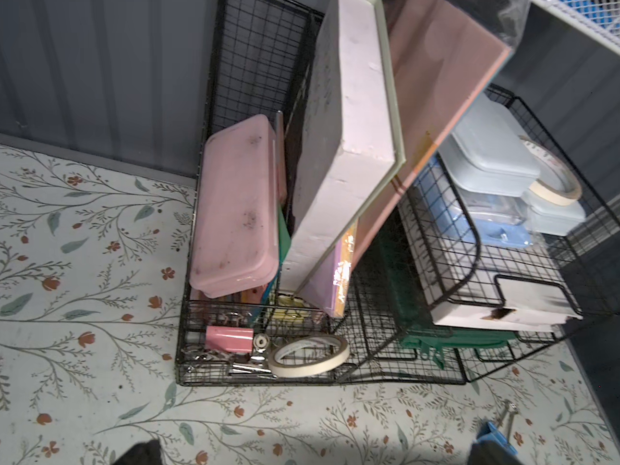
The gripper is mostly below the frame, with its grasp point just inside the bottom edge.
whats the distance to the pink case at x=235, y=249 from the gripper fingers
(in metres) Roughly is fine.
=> Roughly 0.23 m
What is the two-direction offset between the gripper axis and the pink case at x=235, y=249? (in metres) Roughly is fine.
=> Left: 0.07 m, then down: 0.03 m
